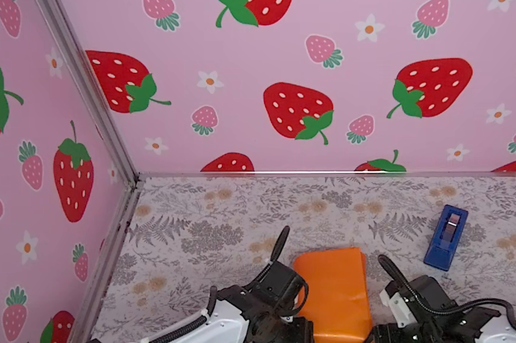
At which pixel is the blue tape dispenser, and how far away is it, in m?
(440, 252), 0.997 m
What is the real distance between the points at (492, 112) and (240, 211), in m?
0.701
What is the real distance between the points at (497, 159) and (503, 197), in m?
0.121
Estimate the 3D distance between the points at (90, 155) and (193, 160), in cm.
26.2
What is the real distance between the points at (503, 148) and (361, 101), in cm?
42.8
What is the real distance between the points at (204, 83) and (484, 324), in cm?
81.7
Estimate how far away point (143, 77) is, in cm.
103.9
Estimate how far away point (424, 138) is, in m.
1.188
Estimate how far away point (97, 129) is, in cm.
111.0
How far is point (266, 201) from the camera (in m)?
1.185
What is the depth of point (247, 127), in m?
1.161
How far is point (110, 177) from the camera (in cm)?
118.9
